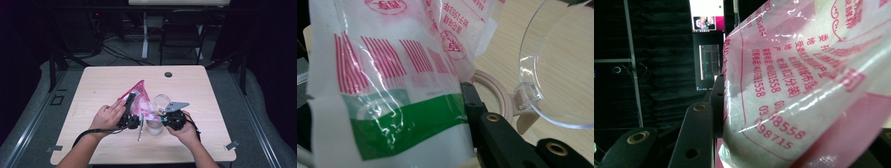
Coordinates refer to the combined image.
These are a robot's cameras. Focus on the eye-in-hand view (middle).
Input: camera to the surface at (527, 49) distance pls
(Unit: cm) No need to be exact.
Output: 12 cm.
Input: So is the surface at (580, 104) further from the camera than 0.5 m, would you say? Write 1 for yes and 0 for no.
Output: 0
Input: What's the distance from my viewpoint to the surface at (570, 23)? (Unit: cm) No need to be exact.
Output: 33 cm.
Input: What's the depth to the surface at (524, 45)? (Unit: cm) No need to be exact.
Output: 12 cm.
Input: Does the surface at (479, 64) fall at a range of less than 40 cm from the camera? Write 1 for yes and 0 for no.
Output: 1
